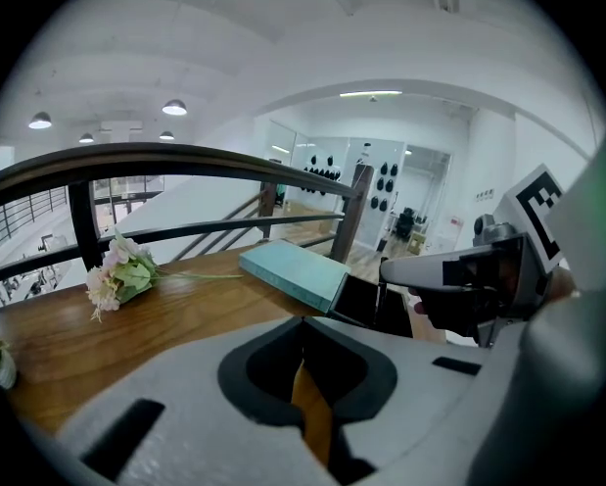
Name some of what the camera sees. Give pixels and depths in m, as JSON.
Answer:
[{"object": "dark curved railing", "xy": [182, 157], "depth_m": 0.275}]

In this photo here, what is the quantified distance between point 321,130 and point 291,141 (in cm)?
84.0

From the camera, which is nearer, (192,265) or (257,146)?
(192,265)

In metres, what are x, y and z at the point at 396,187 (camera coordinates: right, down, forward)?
(1.904, -1.134, 2.648)

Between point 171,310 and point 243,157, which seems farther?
point 243,157

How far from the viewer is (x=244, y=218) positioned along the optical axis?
548 mm

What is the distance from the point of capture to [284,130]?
310.0cm

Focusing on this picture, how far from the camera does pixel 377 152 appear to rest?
2698 mm

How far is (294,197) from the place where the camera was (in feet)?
12.781

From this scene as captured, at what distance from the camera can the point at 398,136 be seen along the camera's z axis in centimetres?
234.5

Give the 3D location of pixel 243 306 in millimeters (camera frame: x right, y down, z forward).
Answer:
(-111, 118, 251)

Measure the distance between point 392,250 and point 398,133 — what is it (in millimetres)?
2620

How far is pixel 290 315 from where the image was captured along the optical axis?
0.843 ft

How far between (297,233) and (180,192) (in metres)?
2.204

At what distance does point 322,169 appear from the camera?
3.566 metres

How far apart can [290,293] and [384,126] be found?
12.416 ft

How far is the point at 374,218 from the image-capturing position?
299.3 cm

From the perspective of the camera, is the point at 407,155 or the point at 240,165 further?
the point at 407,155
